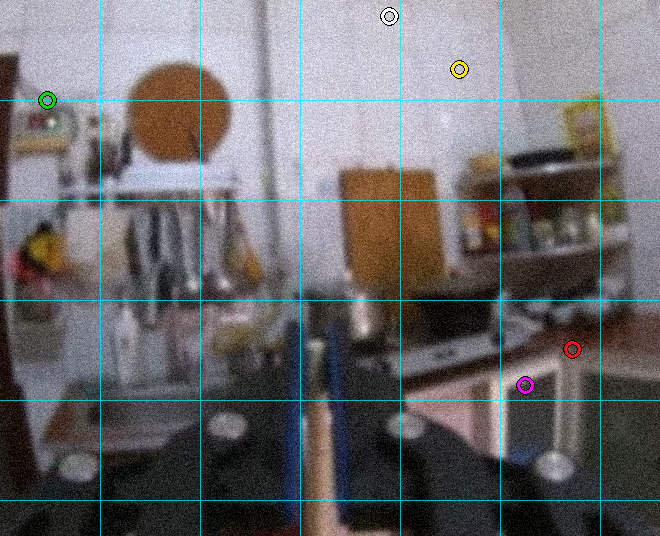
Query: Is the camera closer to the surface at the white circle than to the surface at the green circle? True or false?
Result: false
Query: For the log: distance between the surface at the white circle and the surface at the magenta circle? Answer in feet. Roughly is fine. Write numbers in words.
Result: five feet
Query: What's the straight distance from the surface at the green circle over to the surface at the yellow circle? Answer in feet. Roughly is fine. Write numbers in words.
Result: six feet
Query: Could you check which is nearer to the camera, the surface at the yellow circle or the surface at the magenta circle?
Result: the surface at the magenta circle
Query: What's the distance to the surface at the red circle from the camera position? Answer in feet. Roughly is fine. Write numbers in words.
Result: five feet
